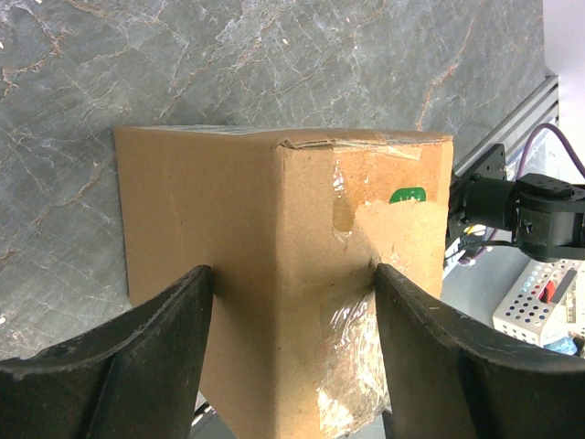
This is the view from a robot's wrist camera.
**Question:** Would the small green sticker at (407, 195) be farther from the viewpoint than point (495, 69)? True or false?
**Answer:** False

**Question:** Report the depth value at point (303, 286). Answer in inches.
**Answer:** 5 inches.

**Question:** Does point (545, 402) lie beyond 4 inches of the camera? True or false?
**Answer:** False

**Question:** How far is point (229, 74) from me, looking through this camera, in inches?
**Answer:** Estimated at 11 inches.

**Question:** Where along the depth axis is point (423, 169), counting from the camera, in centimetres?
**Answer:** It's roughly 15 centimetres from the lens.

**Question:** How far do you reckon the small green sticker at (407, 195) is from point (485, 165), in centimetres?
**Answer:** Roughly 45 centimetres in a straight line.

